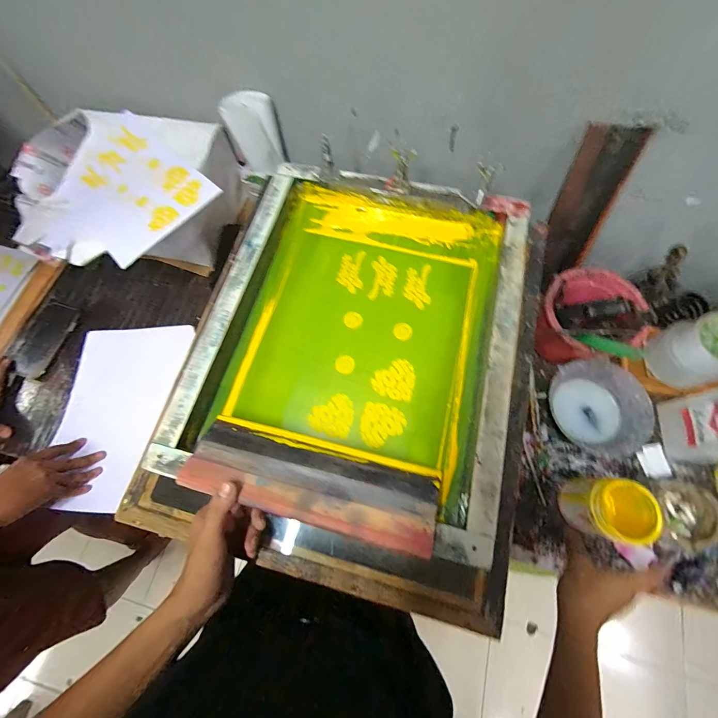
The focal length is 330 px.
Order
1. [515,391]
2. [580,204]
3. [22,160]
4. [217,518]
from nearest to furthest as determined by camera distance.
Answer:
[217,518], [515,391], [580,204], [22,160]

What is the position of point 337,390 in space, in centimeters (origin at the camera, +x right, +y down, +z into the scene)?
(-3.0, 4.3, 45.9)

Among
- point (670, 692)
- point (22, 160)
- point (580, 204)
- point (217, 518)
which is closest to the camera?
point (217, 518)

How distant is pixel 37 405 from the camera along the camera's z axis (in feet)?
2.170

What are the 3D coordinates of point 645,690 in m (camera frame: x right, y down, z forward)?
(0.895, 1.034, 1.040)

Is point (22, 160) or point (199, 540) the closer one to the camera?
point (199, 540)

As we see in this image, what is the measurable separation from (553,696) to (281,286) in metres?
0.603

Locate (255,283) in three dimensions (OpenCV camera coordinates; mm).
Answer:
(-155, -113, 500)

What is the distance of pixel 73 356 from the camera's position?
0.681 metres

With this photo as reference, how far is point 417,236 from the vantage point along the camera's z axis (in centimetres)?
54.3

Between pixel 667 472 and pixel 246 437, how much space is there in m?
0.673

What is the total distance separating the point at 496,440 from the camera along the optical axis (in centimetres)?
39.2

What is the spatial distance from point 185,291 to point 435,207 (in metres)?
0.559

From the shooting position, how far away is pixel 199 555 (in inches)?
13.32

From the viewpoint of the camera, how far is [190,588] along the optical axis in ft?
1.092

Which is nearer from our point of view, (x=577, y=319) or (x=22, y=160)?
(x=577, y=319)

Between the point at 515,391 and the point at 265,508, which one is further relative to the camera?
the point at 515,391

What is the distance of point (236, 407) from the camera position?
17.87 inches

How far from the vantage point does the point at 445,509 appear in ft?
1.314

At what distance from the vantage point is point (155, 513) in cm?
44.0

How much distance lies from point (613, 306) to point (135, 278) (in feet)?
3.042

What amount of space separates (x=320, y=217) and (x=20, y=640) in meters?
0.909

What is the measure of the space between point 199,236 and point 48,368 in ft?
1.315
